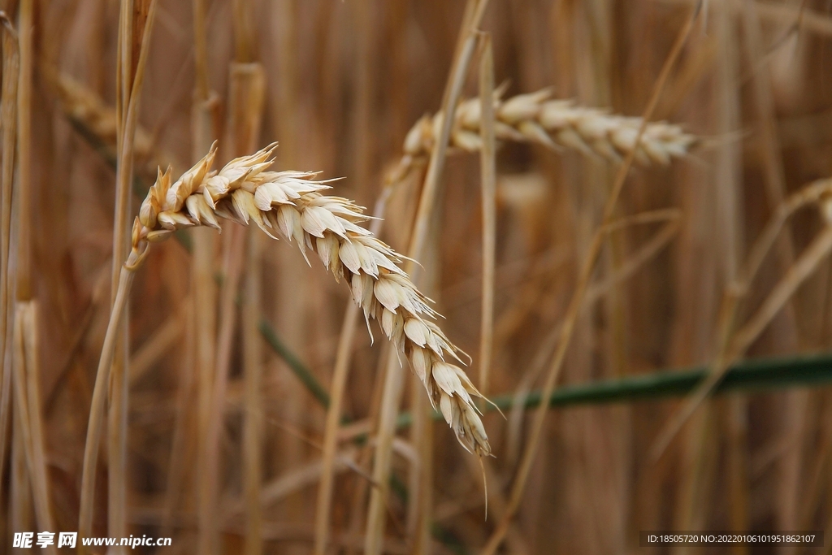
Query: I'm curious how wide the wheat husk near (335, 251) is.
Result: 1.4 centimetres
Query: Of the wheat husk near (335, 251) and the dry wheat stem near (487, 208), which is a longer way from the camera?
Result: the dry wheat stem
